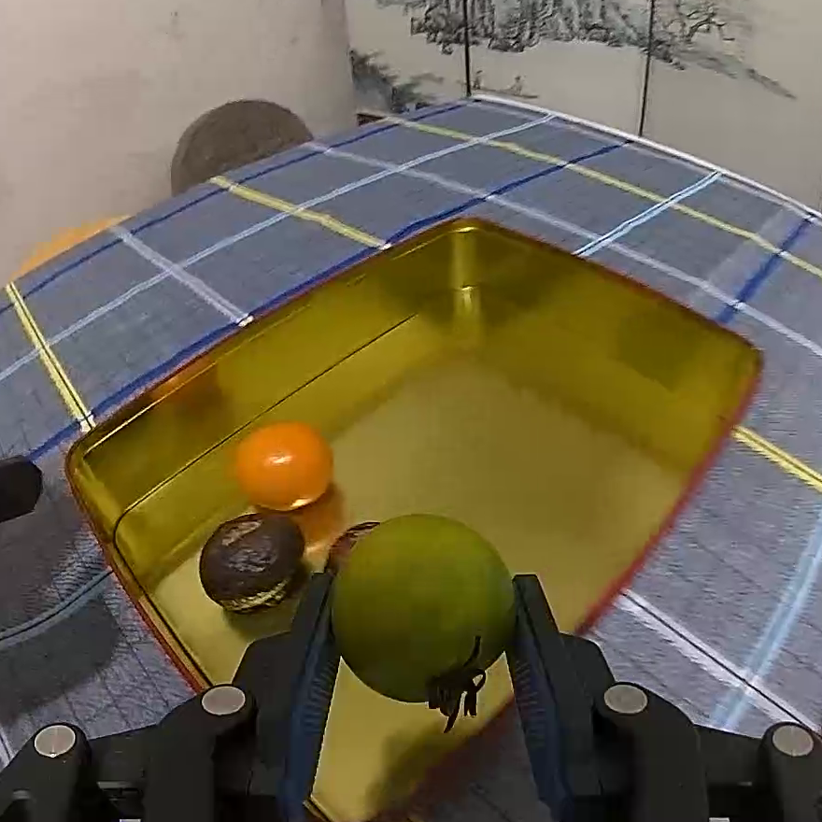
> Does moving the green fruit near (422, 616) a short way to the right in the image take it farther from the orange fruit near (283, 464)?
yes
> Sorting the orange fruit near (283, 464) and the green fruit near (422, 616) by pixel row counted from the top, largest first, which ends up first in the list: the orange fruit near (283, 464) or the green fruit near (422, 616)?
the green fruit
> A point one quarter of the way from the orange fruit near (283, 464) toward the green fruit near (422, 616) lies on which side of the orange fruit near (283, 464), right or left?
right
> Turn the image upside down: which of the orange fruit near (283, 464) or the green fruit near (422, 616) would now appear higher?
the green fruit
